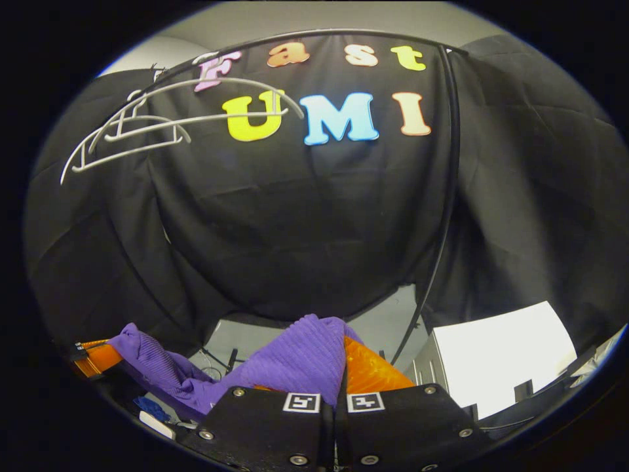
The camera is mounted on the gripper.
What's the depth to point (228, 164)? approx. 888 mm
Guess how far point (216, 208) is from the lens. approx. 960 mm
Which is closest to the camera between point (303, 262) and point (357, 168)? point (357, 168)
